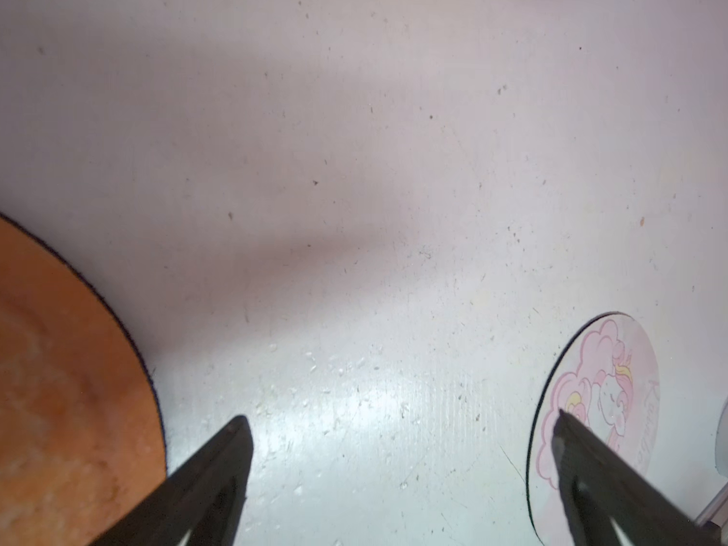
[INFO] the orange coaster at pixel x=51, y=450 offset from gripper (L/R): left: 106 mm
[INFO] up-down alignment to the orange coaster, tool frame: down: 7 mm
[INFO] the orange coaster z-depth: 99 mm
